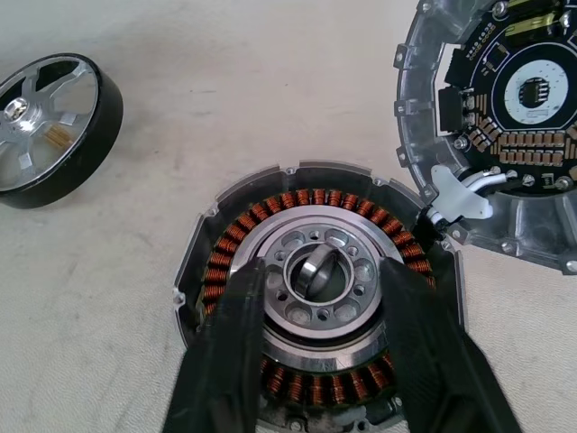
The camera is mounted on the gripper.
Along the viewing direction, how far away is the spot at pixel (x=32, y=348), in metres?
Roughly 0.124 m.
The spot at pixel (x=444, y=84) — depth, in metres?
Roughly 0.105 m.
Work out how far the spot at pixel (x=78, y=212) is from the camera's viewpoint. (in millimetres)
Looks like 162 mm.
